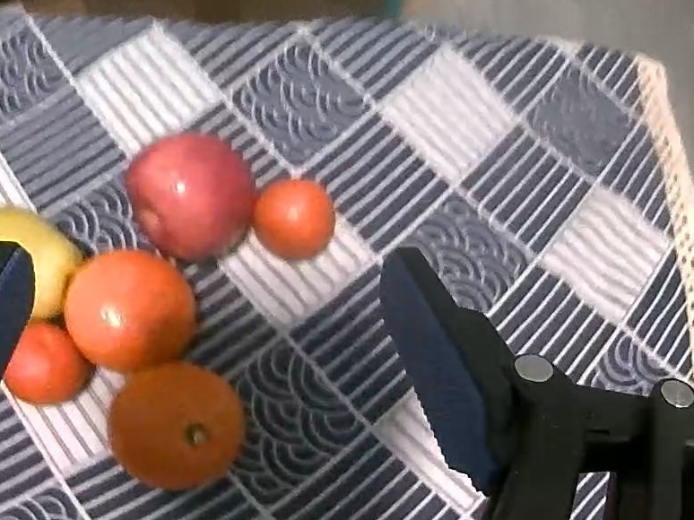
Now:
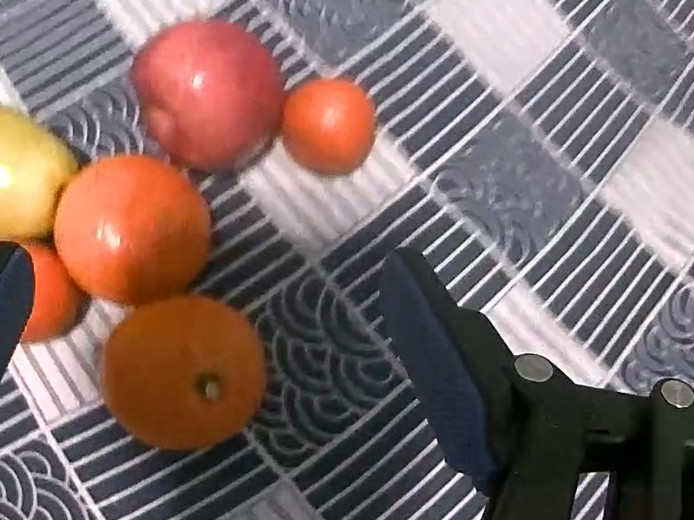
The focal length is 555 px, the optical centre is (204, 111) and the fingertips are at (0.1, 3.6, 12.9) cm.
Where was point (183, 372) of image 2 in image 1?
[175, 422]
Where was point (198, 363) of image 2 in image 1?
[187, 415]
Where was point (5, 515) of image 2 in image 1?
out of view
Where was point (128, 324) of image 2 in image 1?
[128, 388]
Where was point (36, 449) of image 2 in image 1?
[52, 495]
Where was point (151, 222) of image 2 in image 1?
[146, 303]
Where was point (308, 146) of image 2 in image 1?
[277, 236]
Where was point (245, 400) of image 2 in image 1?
[228, 447]
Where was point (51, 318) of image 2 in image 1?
[63, 386]
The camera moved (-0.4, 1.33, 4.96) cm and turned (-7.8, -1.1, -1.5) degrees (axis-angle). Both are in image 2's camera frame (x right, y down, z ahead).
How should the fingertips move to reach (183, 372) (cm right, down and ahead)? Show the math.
Same point in image 1: (175, 422)
Lens distortion: too large to triangulate
Depth by eye: about 18.0 cm
Right of the camera: about -0.7 cm
Down from the camera: about 9.2 cm
From the fingertips = (right, down, depth) - fingertips = (-0.7, 9.2, 18.0) - (0.1, 3.6, 12.9) = (-0.8, 5.6, 5.1) cm
Between the fingers? no
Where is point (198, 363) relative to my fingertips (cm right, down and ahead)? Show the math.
Same point in image 1: (187, 415)
Lens distortion: too large to triangulate
Depth by eye: about 18.2 cm
Right of the camera: about -0.2 cm
Down from the camera: about 8.9 cm
From the fingertips = (right, down, depth) - fingertips = (-0.2, 8.9, 18.2) - (0.1, 3.6, 12.9) = (-0.3, 5.3, 5.3) cm
Between the fingers? no
